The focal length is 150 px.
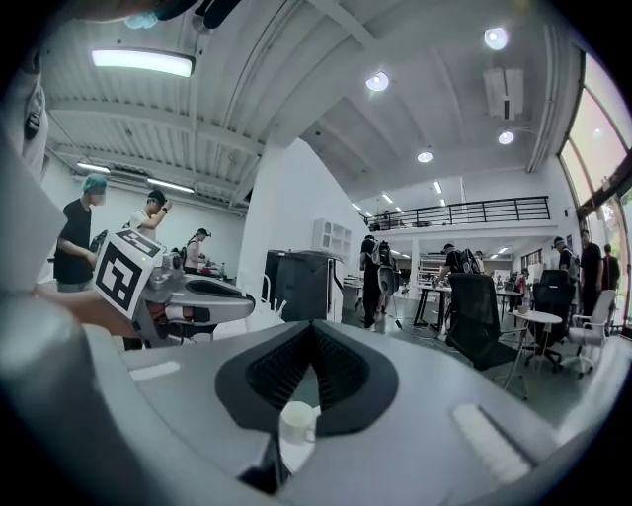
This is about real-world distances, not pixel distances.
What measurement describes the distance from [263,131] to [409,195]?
7.01m

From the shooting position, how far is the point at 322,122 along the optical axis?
3925 mm

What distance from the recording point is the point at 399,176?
17.780ft

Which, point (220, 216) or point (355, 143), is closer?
point (220, 216)

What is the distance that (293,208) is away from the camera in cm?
259.3

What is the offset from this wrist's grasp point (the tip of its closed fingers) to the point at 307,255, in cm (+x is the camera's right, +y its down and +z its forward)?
(-4.1, 0.8, 126.4)

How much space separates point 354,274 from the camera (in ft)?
12.06

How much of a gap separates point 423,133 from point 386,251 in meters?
4.62

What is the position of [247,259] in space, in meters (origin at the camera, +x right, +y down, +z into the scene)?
(-0.690, 0.112, 1.501)

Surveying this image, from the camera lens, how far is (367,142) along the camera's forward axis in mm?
4553

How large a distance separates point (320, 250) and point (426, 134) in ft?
16.84

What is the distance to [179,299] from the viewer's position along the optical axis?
12.2 cm

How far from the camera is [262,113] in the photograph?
54.04 inches

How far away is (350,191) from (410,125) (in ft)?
13.93

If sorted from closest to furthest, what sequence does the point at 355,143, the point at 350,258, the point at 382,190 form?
the point at 350,258, the point at 355,143, the point at 382,190

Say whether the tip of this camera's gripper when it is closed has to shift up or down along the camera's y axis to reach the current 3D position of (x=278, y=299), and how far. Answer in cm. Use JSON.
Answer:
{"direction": "down", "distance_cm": 45.5}

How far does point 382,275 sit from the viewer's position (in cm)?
204.1

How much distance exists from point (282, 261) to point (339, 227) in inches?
80.30

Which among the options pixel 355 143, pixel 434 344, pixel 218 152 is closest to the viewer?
pixel 434 344

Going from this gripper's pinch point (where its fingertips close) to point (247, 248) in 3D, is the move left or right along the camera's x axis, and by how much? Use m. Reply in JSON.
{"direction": "left", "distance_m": 0.693}

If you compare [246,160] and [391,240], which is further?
[391,240]

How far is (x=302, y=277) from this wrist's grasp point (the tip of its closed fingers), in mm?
1263

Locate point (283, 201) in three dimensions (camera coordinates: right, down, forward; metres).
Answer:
(-0.485, -0.801, 2.419)

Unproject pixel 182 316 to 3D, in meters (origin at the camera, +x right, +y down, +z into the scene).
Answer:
(-0.142, 0.074, 0.123)

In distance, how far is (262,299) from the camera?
4.781 ft

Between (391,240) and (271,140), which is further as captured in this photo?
(391,240)

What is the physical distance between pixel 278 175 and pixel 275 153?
0.30 meters
